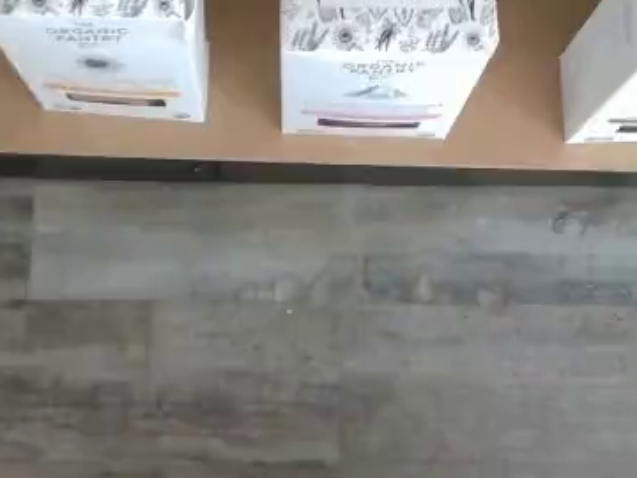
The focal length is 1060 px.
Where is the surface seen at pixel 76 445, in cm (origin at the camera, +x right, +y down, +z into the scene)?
(-18.6, 15.8, 80.4)

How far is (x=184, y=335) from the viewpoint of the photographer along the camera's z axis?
0.824 meters

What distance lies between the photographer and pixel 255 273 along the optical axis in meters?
0.837

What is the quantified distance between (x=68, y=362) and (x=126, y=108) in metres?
0.205

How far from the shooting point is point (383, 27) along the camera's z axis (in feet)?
2.009

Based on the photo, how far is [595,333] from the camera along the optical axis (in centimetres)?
83.4

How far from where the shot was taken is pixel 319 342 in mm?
826

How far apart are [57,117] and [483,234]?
0.340 m

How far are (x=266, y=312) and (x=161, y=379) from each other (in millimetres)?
97

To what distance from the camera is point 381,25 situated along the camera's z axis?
2.010 ft

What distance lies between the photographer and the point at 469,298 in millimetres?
838

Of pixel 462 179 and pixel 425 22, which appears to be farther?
pixel 462 179

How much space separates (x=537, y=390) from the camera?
824mm

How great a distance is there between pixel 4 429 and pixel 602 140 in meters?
0.493

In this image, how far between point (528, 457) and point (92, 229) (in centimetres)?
38.0

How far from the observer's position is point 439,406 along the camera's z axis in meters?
0.819

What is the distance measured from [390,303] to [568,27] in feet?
0.796

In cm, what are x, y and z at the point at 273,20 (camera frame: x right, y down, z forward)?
(-3.4, -16.2, 80.4)

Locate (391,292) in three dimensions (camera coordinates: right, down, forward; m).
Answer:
(0.057, 0.042, 0.837)
